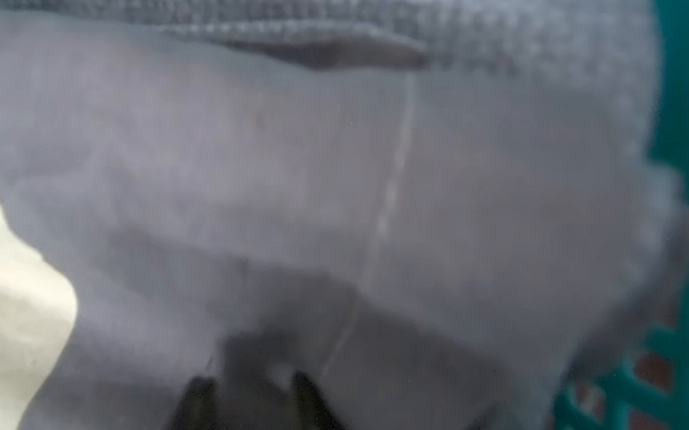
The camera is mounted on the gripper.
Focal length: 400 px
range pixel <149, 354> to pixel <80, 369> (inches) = 0.8
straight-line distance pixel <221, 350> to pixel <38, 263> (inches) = 2.2
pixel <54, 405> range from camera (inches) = 4.0
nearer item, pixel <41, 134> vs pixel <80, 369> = pixel <41, 134>
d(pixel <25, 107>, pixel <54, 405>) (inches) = 3.1
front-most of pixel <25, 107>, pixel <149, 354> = pixel <25, 107>
